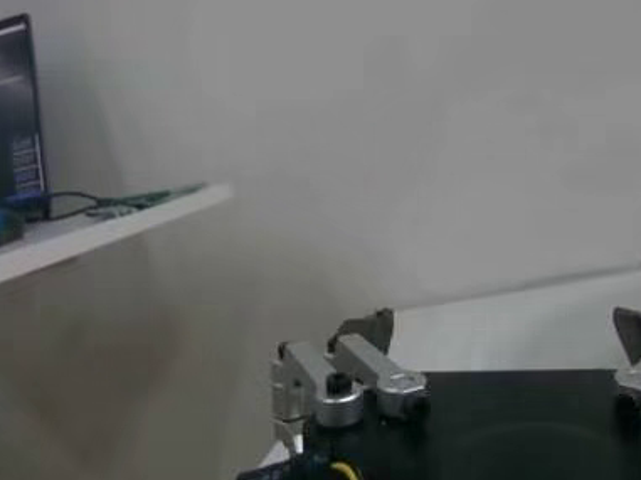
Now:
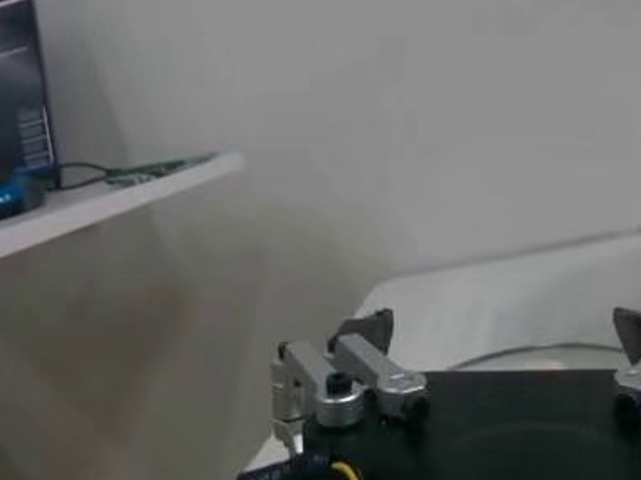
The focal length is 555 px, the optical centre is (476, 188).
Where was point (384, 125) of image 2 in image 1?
[379, 155]
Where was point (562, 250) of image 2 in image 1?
[562, 285]
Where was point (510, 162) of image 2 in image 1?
[508, 194]
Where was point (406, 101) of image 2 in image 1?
[402, 131]
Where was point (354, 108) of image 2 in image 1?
[349, 138]
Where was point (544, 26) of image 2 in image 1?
[542, 55]
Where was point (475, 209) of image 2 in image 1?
[472, 242]
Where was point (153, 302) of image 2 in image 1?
[144, 334]
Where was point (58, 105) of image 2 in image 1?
[53, 133]
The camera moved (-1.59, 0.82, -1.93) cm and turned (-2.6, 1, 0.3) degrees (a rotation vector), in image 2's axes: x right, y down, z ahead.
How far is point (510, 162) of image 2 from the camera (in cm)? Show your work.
In image 1: (508, 194)
Lens distortion: small
Without the rotation = (508, 194) rotated by (2.6, -1, -0.3) degrees = (498, 169)
Parallax in x = 498 − 510 = -12 px
Pixels from centre = 498 − 476 = 22 px
Depth = (focal length × move right − pixels from centre × move ahead) ÷ parallax = (555 × (-1.59) − 22 × (-1.93)) ÷ (-12) = (-882.45 − (-42.46)) ÷ (-12) = -839.99 ÷ (-12) = 70.0 cm
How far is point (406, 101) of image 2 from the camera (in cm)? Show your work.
In image 1: (402, 131)
Lens distortion: small
Without the rotation = (402, 131) rotated by (2.6, -1, -0.3) degrees = (391, 106)
Parallax in x = 391 − 406 = -15 px
Pixels from centre = 391 − 476 = -85 px
Depth = (focal length × move right − pixels from centre × move ahead) ÷ parallax = (555 × (-1.59) − (-85) × (-1.93)) ÷ (-15) = (-882.45 − 164.05) ÷ (-15) = -1046.5 ÷ (-15) = 69.8 cm
